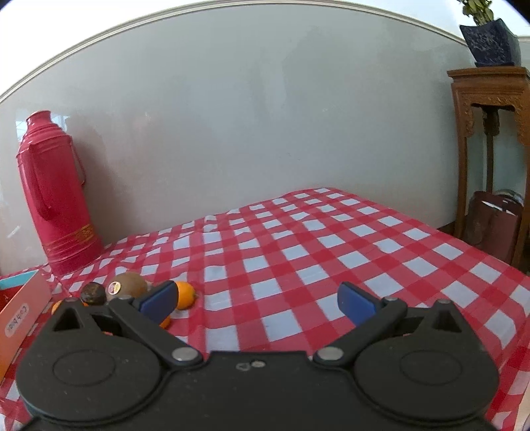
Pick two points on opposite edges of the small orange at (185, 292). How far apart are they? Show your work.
True size ≈ 3.0 cm
Endpoints: (185, 281), (186, 309)
Size in the image = √((186 − 185)² + (309 − 281)²) = 28 px
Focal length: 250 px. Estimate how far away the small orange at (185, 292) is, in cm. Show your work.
Distance from the camera = focal length × true size / size in the image = 250 × 3.0 / 28 = 26.8 cm
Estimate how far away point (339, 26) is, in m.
0.50
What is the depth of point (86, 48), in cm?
38.9
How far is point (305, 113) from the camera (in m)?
0.56
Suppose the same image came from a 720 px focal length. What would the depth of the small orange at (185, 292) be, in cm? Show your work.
Distance from the camera = focal length × true size / size in the image = 720 × 3.0 / 28 = 77.1 cm
